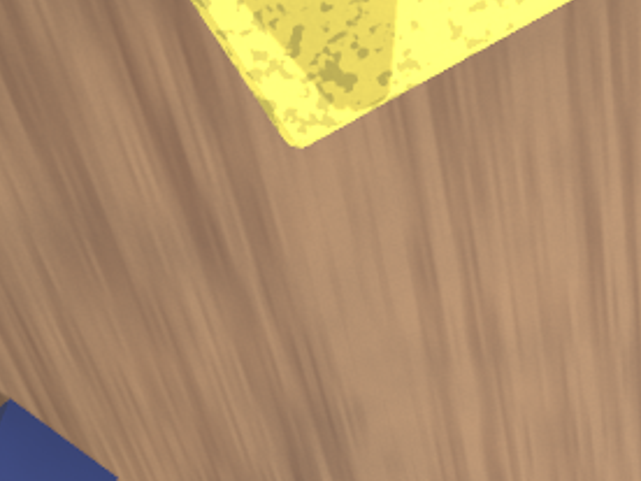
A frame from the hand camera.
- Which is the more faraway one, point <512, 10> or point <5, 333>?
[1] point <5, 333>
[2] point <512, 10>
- [1]
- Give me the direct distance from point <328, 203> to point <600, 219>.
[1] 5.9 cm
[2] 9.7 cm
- [1]
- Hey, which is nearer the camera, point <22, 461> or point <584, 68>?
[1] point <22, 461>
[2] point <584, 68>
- [2]
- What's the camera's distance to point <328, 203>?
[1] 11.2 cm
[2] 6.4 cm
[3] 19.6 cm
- [3]
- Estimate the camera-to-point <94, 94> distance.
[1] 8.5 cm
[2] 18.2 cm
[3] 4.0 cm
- [2]
